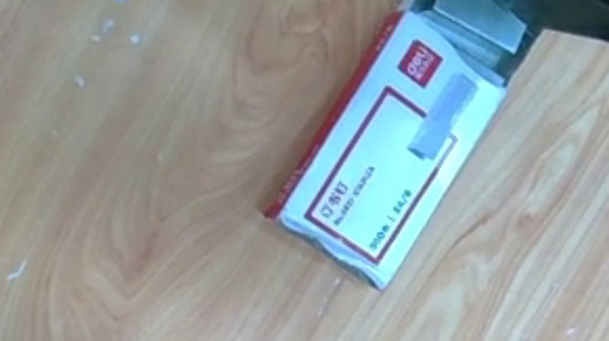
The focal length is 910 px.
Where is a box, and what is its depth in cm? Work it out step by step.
Pixel: (415, 107)
Edges: (384, 27), (501, 100)
Size in the image = √((501 − 384)² + (100 − 27)²) = 138 px
Real size ≈ 4.0 cm
Depth = focal length × real size ÷ size in the image = 910 × 4.0 ÷ 138 = 26.4 cm
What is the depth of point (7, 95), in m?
0.230
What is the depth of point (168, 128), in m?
0.244
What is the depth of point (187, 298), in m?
0.254
